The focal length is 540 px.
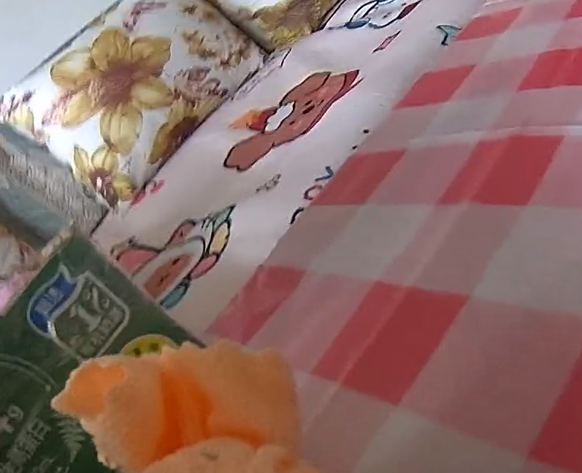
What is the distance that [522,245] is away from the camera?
20.7 centimetres

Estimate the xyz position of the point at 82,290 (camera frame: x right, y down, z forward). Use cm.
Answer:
(-9.1, 2.1, 22.6)

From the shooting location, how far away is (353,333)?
0.759ft

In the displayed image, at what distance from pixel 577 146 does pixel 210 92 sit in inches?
37.16

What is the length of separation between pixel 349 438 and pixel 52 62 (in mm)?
1036

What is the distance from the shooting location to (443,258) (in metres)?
0.23

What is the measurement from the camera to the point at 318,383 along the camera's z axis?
0.22 metres

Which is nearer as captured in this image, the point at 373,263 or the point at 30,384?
the point at 30,384

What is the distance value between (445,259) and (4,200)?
1.02m

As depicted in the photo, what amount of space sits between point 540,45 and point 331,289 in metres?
0.24

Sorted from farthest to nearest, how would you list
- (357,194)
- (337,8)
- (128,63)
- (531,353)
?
1. (337,8)
2. (128,63)
3. (357,194)
4. (531,353)

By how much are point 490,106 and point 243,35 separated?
967mm

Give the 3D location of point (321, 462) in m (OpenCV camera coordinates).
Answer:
(0.011, 0.080, 0.184)

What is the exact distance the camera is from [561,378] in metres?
0.15

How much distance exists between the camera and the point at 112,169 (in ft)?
3.24

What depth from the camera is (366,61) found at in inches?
35.72

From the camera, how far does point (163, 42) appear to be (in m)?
1.05

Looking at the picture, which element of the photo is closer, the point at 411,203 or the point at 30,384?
the point at 30,384

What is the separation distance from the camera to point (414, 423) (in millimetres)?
173

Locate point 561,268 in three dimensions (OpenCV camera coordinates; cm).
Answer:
(9.9, 0.7, 18.4)

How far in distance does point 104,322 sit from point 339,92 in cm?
68.0

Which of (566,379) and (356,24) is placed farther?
(356,24)

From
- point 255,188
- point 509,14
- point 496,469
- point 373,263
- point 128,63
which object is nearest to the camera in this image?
point 496,469
